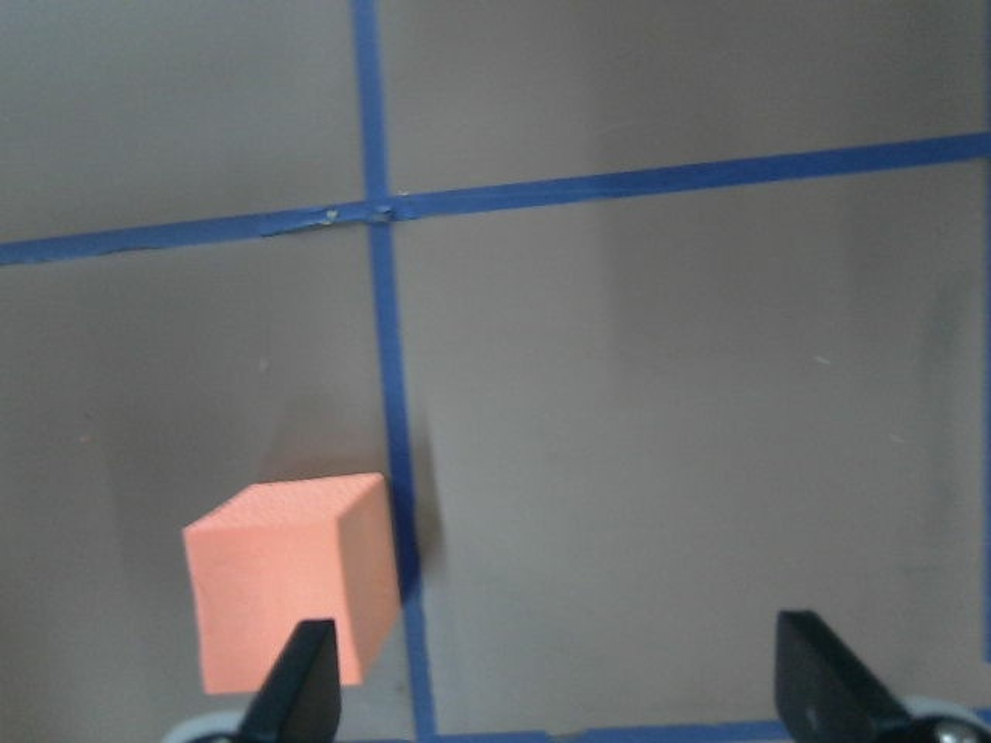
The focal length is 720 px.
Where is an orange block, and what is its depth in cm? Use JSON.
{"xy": [290, 553], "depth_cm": 25.5}
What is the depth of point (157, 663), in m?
0.33
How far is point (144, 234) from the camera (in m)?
0.30
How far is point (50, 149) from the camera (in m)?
0.30
